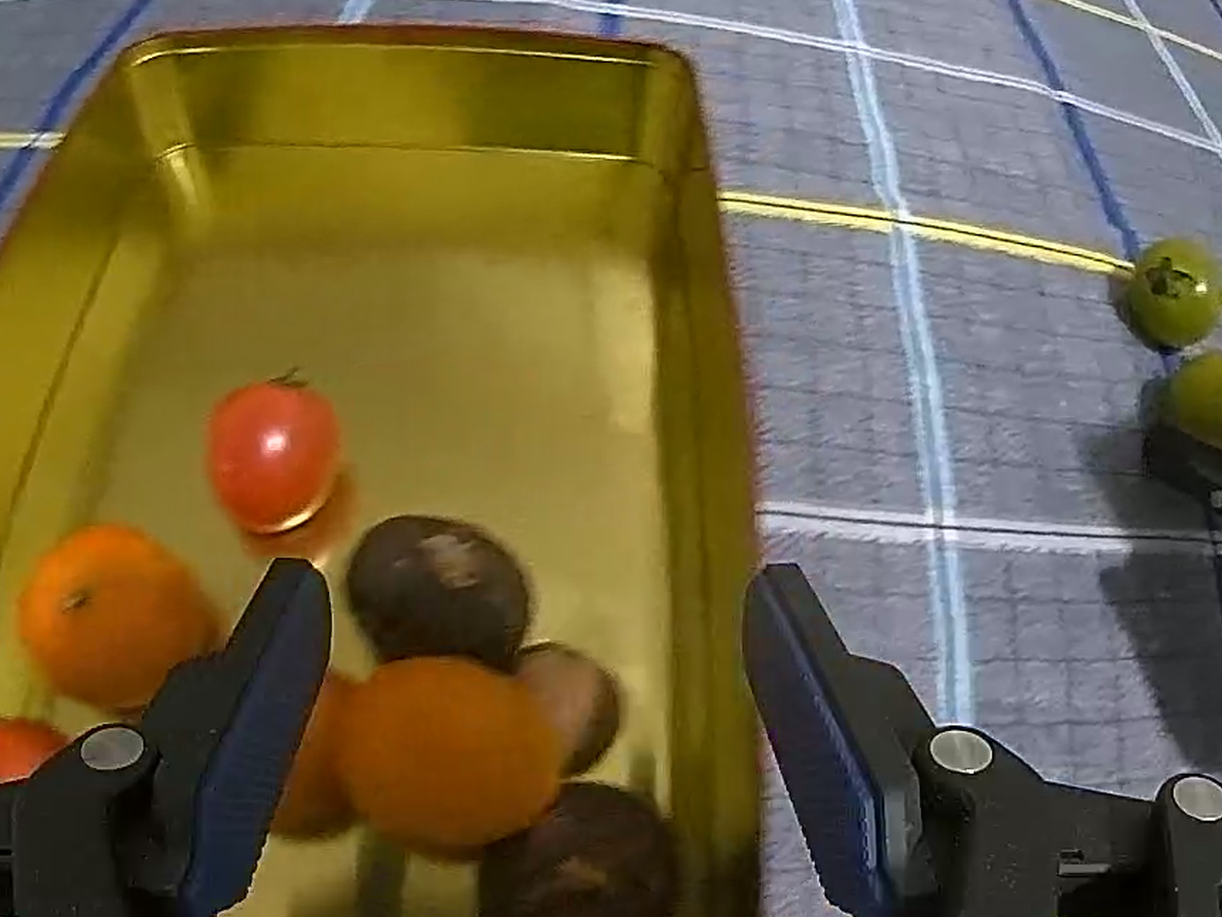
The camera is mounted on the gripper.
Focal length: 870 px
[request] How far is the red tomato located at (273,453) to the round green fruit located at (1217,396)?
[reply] It comes to 261 mm.
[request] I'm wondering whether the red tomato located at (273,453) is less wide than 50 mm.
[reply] Yes.
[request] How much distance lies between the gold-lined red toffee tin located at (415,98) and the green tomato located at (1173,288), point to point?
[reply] 256 mm or so.
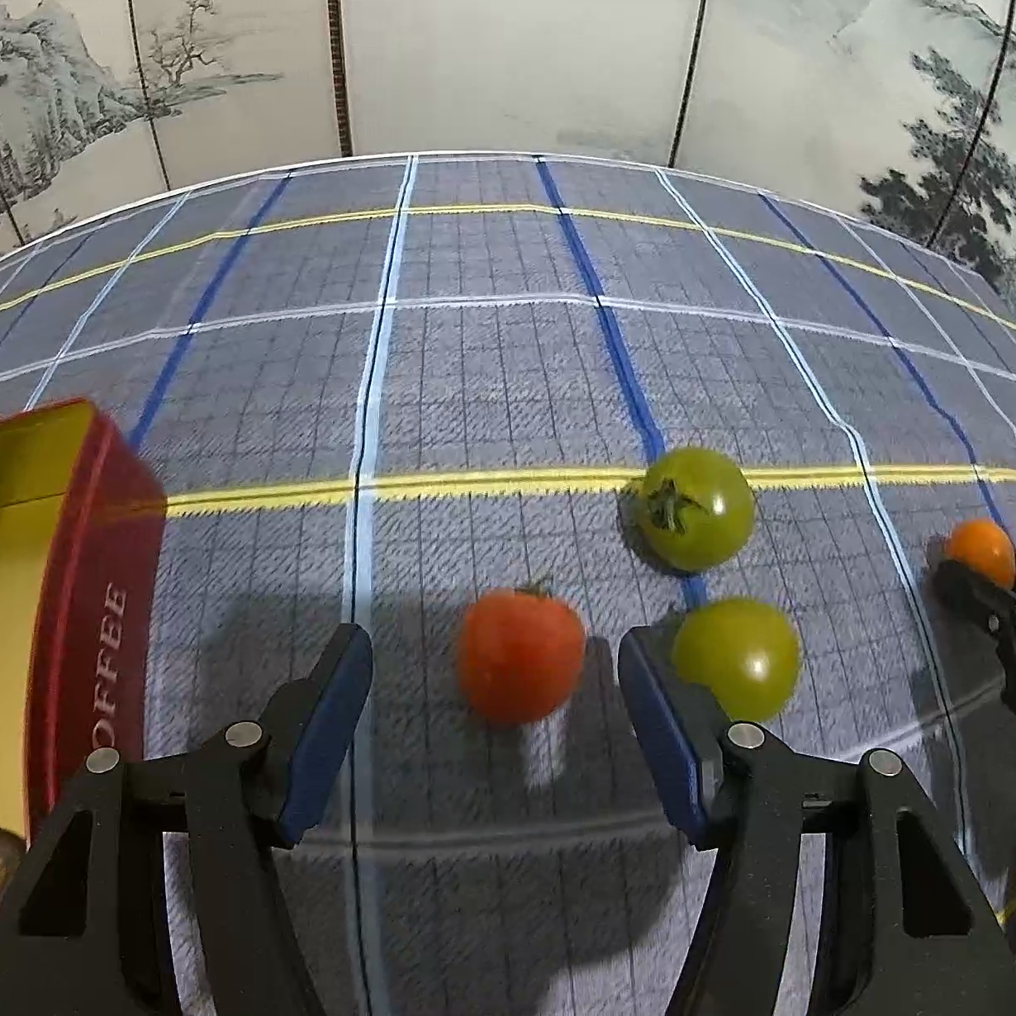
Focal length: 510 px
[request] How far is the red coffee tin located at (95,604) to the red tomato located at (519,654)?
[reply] It comes to 116 mm.
